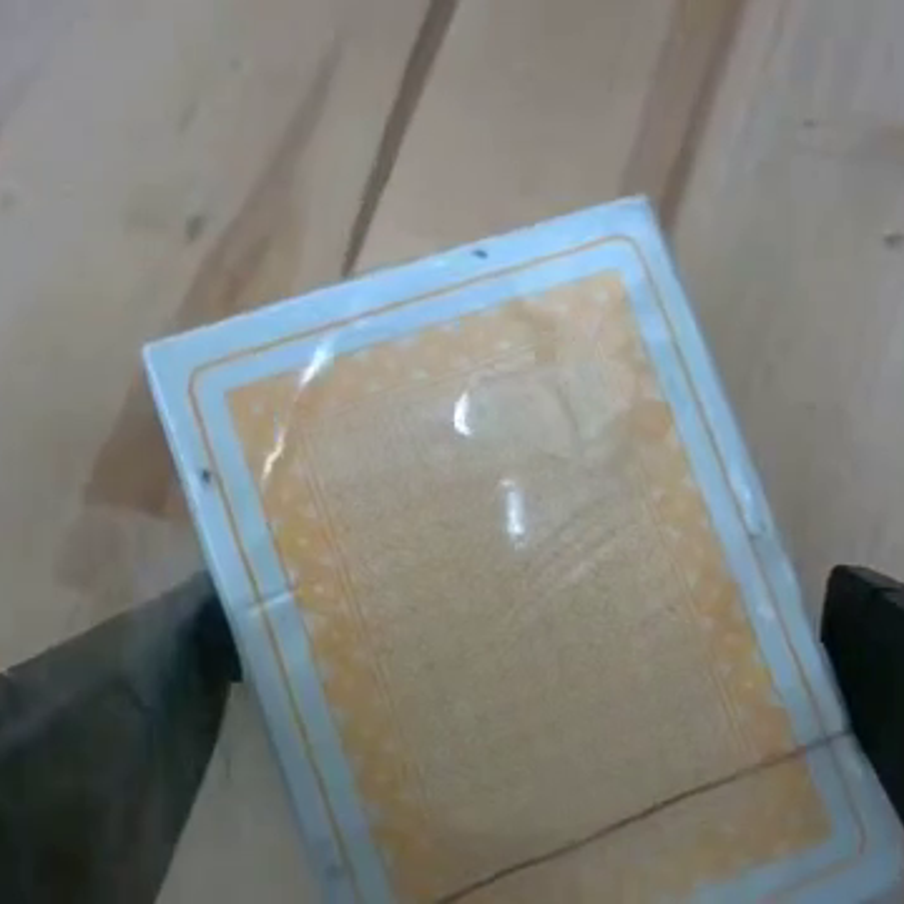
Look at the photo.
What is the lateral distance, with direction, from the gripper tips to the flat orange-backed card at column 505, row 553? Answer in centimetres.
left by 0.5 cm
wrist view, fingers at the flat orange-backed card at column 505, row 553, up or down?
up
